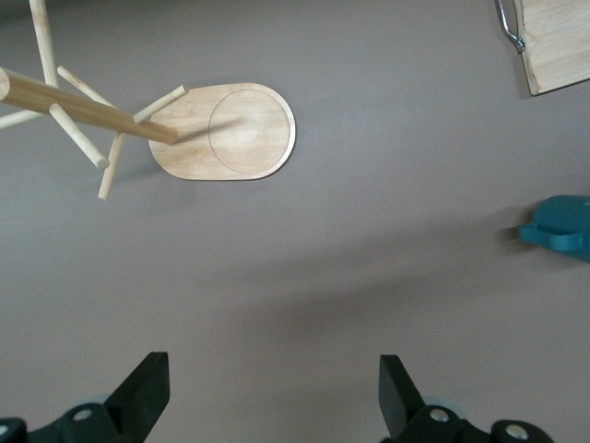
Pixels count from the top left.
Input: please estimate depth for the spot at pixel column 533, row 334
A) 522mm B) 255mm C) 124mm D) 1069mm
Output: A
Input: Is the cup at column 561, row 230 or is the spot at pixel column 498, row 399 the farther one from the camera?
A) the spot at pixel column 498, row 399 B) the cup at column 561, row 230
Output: A
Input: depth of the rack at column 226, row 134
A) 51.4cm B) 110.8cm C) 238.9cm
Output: A
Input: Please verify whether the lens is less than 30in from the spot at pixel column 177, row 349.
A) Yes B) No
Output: A
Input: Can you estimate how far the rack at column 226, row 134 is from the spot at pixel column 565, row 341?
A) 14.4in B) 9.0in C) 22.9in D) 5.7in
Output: C
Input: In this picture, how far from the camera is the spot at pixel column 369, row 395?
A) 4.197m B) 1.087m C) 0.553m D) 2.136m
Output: C
